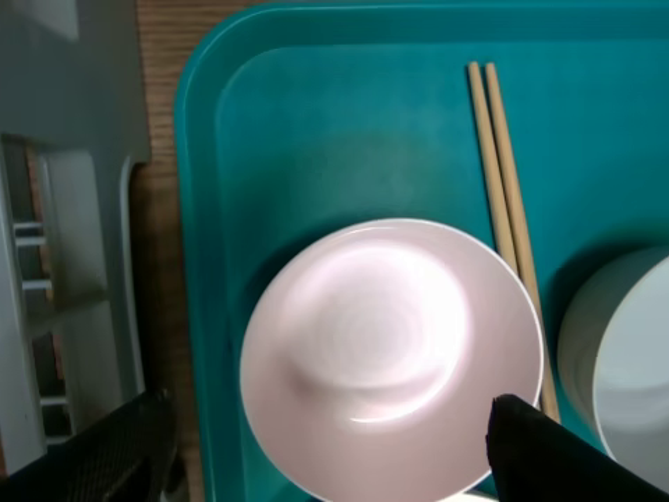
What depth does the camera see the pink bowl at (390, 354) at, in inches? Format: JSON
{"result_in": 8.7}
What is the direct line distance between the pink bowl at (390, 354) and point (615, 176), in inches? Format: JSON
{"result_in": 5.6}
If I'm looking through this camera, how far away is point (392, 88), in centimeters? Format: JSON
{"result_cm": 20.8}
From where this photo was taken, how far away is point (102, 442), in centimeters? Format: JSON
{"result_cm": 6.9}
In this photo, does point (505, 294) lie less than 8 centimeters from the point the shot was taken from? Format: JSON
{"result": false}
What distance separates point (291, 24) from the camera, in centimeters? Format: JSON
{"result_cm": 19.2}
